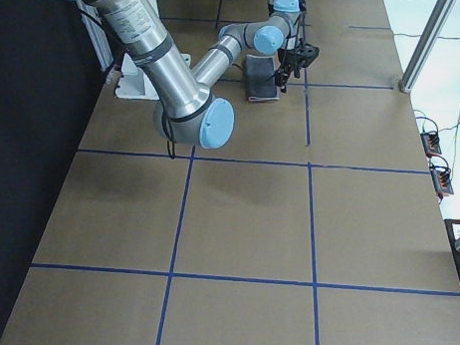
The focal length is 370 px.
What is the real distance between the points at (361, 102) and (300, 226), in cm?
60.0
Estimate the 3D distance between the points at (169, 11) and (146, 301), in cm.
135.4
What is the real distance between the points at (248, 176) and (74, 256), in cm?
57.0
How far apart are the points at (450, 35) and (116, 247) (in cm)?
183.4
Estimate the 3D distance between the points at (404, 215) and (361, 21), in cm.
102.1
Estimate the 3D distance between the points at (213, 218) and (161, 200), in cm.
17.6
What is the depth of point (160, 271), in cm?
102.6
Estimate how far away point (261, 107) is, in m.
1.392
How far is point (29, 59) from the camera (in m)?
1.083
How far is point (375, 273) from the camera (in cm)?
102.6
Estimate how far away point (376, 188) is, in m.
1.183
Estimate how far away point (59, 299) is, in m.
0.981
